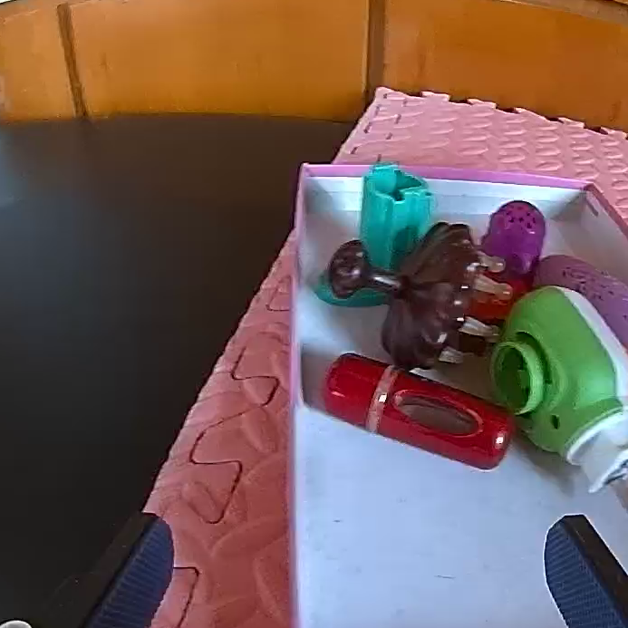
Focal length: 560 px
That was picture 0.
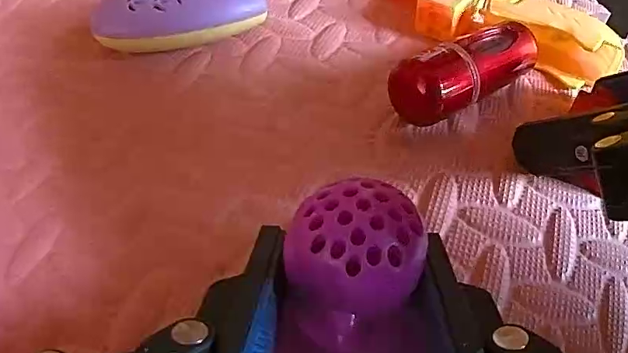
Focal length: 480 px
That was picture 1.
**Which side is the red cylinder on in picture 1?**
Right

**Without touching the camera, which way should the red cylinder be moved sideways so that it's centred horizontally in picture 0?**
Left

